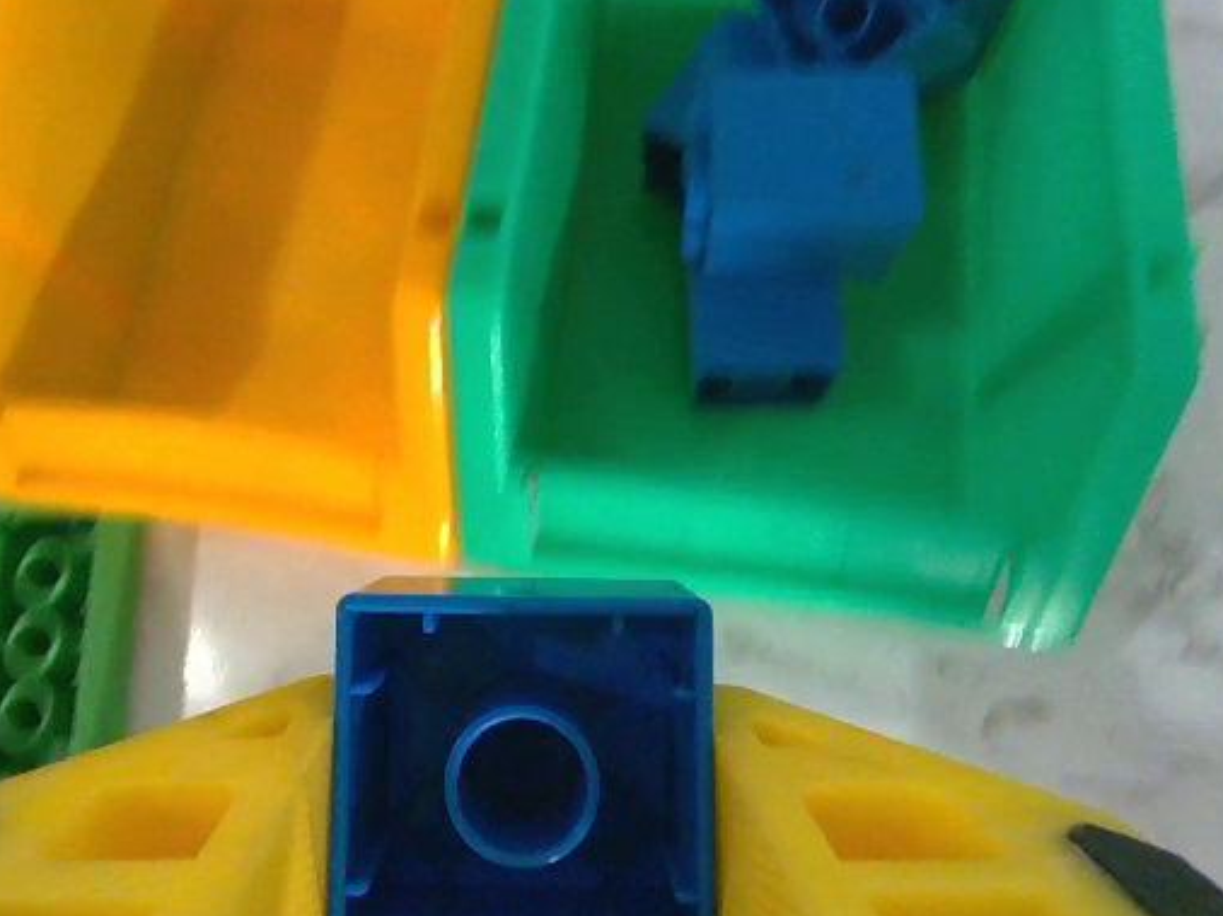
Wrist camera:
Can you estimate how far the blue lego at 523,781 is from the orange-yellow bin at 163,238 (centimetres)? ~22.3cm
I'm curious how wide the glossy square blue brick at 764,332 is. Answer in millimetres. ~31mm
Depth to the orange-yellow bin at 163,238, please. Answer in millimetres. ~270mm
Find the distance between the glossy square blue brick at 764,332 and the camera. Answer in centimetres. ~20.2cm
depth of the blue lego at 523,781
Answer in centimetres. ~8.6cm
